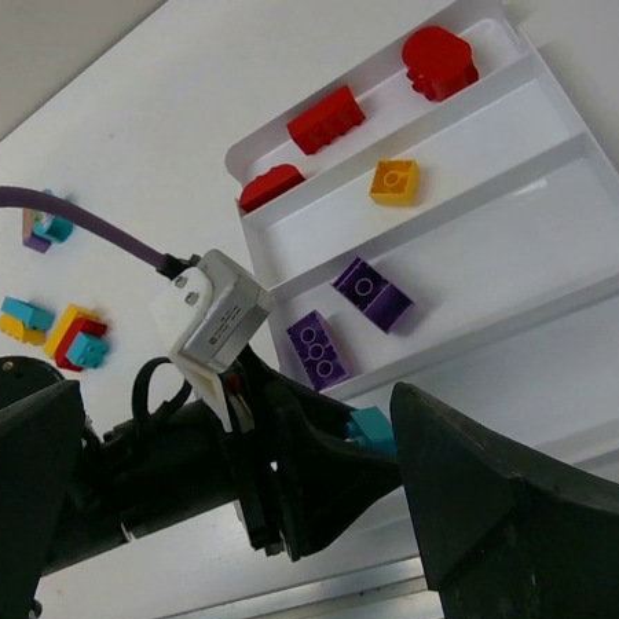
Looking at the yellow brick seen at (395, 185), how wide is it?
Answer:
36 mm.
what depth is the purple brick seen at (361, 282) at
Answer:
406 mm.
Tell me the distance from the camera to the yellow brick seen at (395, 185).
Answer:
431 mm.
Please work out how wide the purple brick seen at (361, 282) is.
Answer:
29 mm.
